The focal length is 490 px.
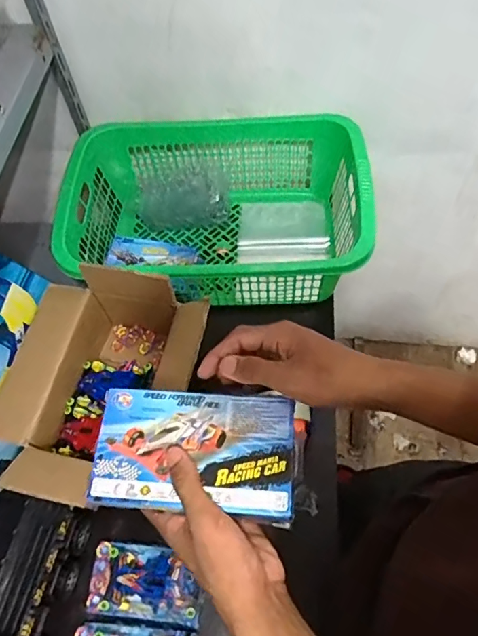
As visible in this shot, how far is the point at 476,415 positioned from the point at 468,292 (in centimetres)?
119.0

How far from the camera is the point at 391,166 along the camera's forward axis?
3.672 feet

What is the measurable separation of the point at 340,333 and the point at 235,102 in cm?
93.0

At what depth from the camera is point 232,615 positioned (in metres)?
0.351

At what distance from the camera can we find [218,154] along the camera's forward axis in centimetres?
103.2

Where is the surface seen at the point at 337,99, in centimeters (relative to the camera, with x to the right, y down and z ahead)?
(19.9, -44.1, 98.3)

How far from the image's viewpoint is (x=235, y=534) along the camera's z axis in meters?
0.372

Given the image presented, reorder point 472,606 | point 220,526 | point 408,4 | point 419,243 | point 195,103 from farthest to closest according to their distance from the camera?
point 419,243 > point 195,103 > point 408,4 > point 220,526 > point 472,606

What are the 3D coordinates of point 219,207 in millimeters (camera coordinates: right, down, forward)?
(-39, -225, 993)

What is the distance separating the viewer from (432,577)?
326mm

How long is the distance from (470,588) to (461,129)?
0.933 m

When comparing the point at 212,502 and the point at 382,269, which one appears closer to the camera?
the point at 212,502

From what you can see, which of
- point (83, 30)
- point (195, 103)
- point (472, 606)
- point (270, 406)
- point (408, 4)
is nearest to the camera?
point (472, 606)

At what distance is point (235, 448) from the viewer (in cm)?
41.7

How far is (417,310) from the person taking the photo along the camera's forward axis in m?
1.572

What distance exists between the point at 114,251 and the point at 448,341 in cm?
118.6

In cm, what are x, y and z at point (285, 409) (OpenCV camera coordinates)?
(4.1, 8.0, 42.6)

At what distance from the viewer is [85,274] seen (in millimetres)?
794

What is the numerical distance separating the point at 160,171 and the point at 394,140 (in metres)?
0.507

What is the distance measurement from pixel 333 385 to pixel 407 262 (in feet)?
3.634

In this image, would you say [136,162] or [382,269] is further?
[382,269]

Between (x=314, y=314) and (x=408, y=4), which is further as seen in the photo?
(x=314, y=314)

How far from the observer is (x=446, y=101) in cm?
93.8
